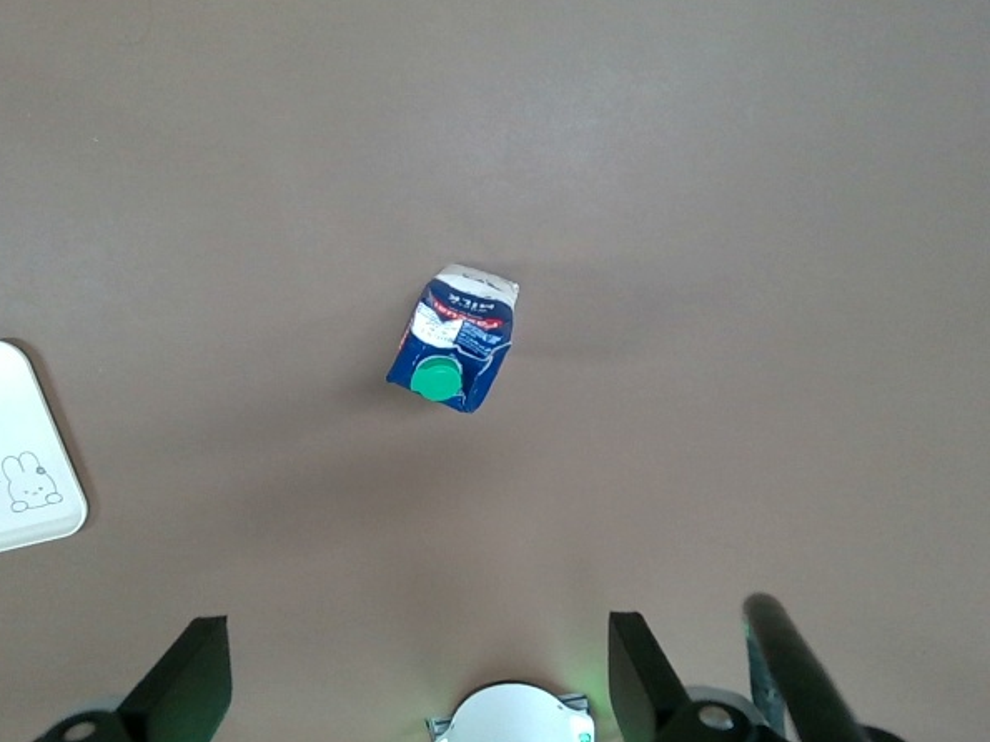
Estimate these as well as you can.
<question>Measured only along the gripper's pointing direction, how far away from the fingertips is the green cap located at x=436, y=375?</question>
<answer>0.292 m</answer>
<question>To aim straight at the green cap located at x=436, y=375, how far up or down in the gripper's own frame should the gripper travel?</question>
<answer>Up 0.037 m</answer>
